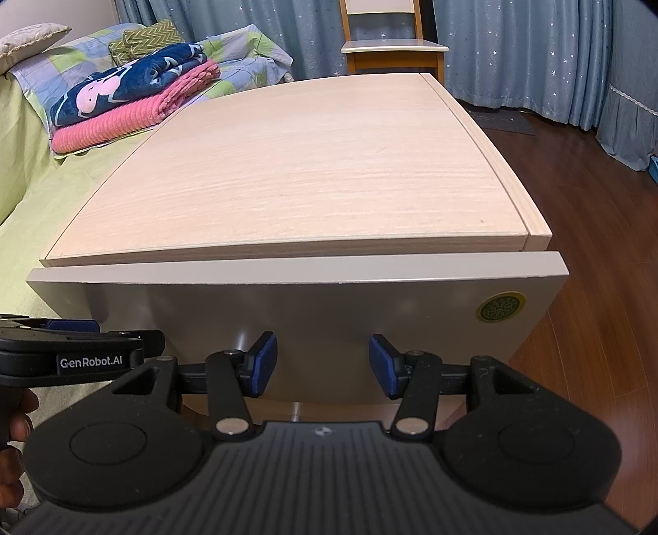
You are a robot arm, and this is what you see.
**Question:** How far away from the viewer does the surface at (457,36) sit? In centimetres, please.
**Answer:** Around 107 cm.

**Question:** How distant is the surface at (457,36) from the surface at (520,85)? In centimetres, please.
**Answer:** Around 41 cm.

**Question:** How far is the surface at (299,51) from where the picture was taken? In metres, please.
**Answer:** Around 1.21 m.

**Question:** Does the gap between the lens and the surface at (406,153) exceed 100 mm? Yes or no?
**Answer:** Yes.

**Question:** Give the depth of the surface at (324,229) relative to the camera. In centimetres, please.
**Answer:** Around 15 cm.

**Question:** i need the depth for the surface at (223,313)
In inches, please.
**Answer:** Around 5 in.

